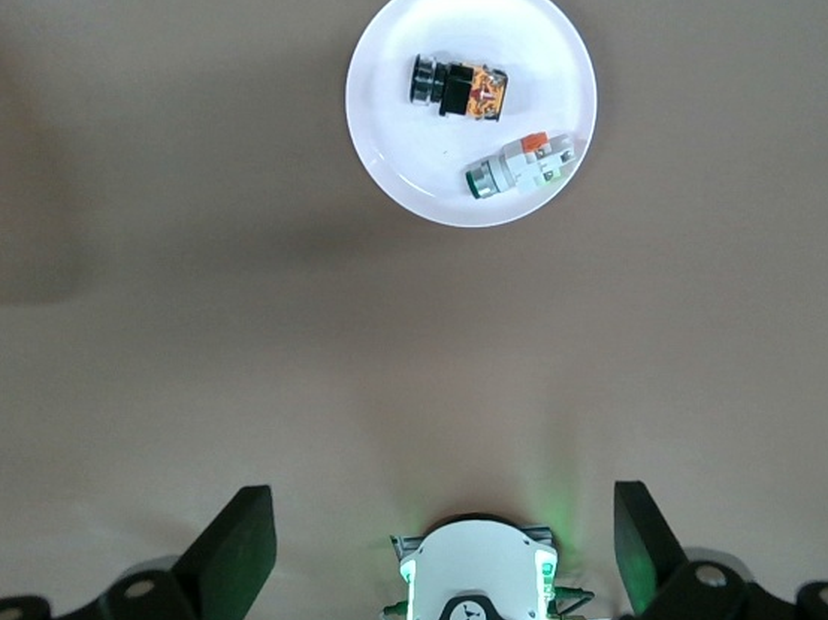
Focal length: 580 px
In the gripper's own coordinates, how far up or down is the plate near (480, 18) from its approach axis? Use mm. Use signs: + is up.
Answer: 217
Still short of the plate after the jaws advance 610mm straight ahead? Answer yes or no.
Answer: No
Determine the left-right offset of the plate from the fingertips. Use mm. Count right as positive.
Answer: 13
